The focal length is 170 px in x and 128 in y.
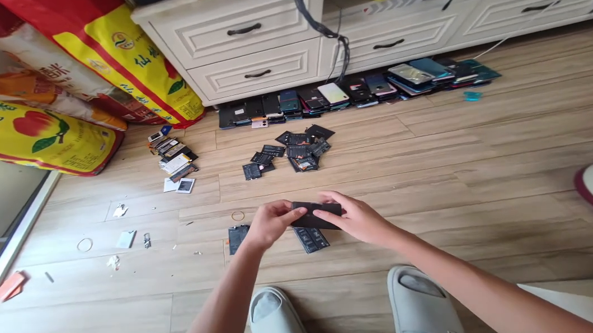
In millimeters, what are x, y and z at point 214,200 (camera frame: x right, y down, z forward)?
(-303, 164, 608)

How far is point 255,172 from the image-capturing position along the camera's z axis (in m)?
0.64

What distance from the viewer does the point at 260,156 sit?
0.66 meters

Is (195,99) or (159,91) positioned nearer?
(159,91)

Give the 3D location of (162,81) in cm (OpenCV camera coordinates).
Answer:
(-48.3, -41.0, 52.0)

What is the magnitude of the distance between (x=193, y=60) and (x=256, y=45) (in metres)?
0.23

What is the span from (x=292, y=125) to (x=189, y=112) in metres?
0.49

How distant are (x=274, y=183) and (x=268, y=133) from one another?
293 mm

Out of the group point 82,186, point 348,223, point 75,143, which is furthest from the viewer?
point 82,186

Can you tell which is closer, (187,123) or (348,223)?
(348,223)

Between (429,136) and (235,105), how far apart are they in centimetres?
78.6

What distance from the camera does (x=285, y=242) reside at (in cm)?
54.0

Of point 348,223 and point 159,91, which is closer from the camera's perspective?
point 348,223

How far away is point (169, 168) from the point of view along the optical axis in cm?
64.4

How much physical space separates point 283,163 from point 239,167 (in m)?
0.17

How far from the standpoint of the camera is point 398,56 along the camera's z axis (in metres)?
0.74

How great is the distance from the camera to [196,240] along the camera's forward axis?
21.46 inches

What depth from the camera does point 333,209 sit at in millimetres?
368

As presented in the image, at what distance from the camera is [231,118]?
2.354ft

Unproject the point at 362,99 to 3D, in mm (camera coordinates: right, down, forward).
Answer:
(256, -356, 740)

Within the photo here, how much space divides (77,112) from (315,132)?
3.533ft

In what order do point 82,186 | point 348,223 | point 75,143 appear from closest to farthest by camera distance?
point 348,223 < point 75,143 < point 82,186

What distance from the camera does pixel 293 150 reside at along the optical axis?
64.3 cm
